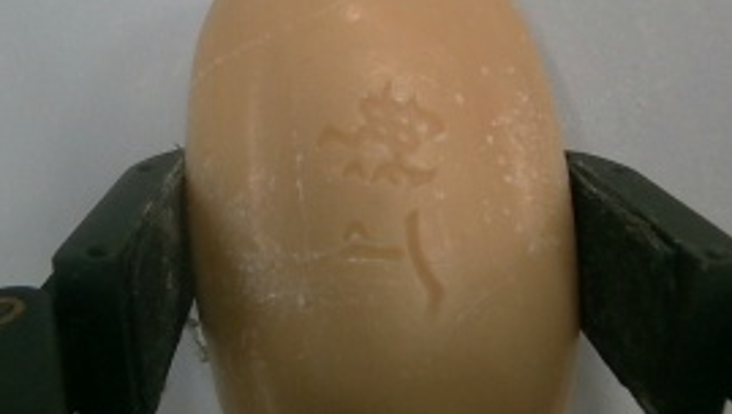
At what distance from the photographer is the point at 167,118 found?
0.341 feet

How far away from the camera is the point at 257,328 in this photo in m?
0.079

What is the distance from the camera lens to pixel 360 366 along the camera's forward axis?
0.076 meters

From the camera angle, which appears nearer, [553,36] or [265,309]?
[265,309]

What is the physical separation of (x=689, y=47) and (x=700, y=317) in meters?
0.060

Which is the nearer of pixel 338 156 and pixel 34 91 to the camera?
pixel 338 156

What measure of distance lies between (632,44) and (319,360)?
79 millimetres

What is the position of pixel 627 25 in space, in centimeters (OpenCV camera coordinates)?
(4.7, -3.3, 10.8)

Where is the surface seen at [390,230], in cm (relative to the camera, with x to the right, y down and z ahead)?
(0.3, 0.3, 7.6)

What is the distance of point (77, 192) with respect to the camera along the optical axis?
102 millimetres

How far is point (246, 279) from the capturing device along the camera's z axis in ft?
0.259

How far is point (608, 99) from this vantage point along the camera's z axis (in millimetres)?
107

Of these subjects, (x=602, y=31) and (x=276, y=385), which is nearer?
(x=276, y=385)

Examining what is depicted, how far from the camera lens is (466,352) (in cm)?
7.8

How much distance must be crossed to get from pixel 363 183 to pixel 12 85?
72 millimetres

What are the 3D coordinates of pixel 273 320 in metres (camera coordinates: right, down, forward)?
(-0.012, 0.015, 0.078)

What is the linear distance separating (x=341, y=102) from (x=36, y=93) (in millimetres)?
63

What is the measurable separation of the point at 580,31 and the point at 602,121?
17 mm

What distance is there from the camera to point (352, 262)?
0.249ft

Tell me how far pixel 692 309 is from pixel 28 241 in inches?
3.99

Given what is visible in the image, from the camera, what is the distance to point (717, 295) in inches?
2.72
